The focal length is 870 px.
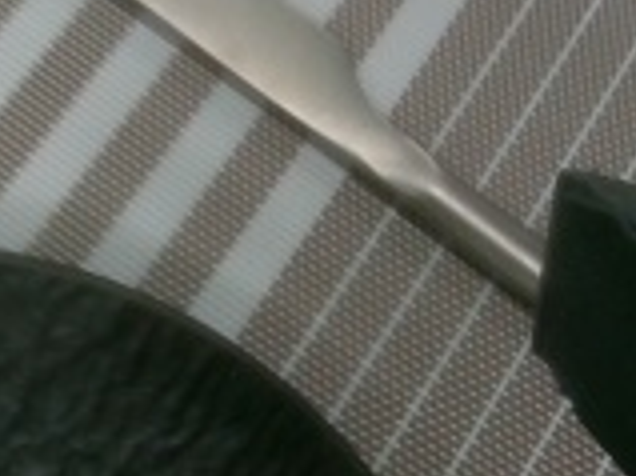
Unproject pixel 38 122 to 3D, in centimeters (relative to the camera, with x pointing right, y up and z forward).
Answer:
(-6.0, 2.5, 17.8)

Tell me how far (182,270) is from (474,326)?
0.206 ft

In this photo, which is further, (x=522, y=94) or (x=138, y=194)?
(x=522, y=94)

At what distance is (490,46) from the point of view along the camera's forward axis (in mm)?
203

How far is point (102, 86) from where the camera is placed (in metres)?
0.182

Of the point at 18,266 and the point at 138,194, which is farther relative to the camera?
the point at 138,194

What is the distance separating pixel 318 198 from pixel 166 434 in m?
0.060

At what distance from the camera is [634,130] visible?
0.208m

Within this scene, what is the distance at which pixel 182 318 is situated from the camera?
0.157 m

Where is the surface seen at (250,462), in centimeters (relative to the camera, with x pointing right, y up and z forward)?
(-1.3, -4.0, 15.9)

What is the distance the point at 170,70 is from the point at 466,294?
0.079 metres

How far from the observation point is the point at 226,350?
0.515 feet

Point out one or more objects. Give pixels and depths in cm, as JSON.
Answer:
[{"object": "knife", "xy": [262, 58], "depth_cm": 18.9}]

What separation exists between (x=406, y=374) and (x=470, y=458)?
2.1 centimetres

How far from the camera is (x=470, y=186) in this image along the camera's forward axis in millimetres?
196

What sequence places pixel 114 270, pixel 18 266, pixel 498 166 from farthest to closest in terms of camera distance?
pixel 498 166 → pixel 114 270 → pixel 18 266

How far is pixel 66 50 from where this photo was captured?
18.1cm

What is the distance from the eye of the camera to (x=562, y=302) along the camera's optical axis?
0.098 meters
